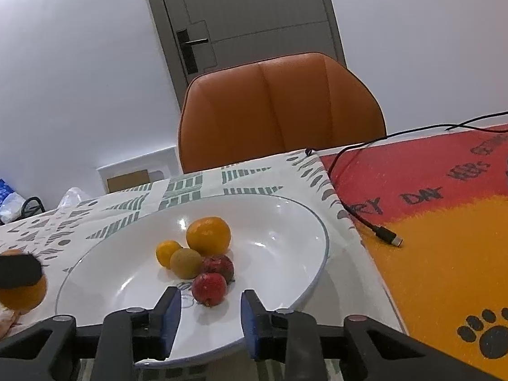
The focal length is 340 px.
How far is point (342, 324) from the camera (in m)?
0.191
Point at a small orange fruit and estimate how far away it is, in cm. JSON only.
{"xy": [208, 235], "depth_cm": 28.2}
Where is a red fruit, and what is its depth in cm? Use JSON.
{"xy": [208, 286], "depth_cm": 23.2}
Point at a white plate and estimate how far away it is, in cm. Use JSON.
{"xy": [278, 247], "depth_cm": 26.5}
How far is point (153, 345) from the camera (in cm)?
9.1
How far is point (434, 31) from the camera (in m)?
0.695
